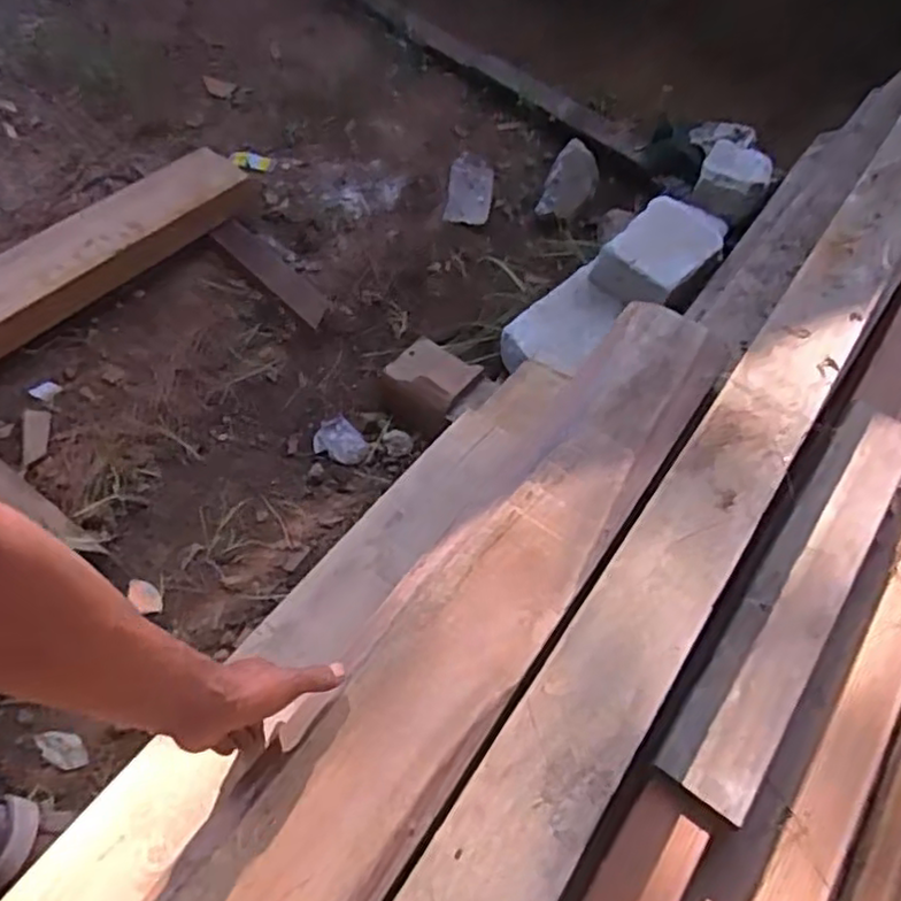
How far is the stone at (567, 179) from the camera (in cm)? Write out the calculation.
Opposite edges: (575, 138), (541, 217)
Actual size ≈ 19.6 cm
Size in pixels = √((575 − 541)² + (217 − 138)²) = 86 px
Focal length ≈ 760 px
Distance = focal length × actual size / size in pixels = 760 × 19.6 / 86 = 173.2 cm
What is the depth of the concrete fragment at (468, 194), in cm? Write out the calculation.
Opposite edges: (475, 156), (464, 225)
Actual size ≈ 15.8 cm
Size in pixels = √((475 − 464)² + (225 − 156)²) = 70 px
Distance = focal length × actual size / size in pixels = 760 × 15.8 / 70 = 171.5 cm
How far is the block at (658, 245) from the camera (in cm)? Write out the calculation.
Opposite edges: (686, 203), (623, 304)
Actual size ≈ 22.1 cm
Size in pixels = √((686 − 623)² + (304 − 203)²) = 119 px
Distance = focal length × actual size / size in pixels = 760 × 22.1 / 119 = 141.1 cm
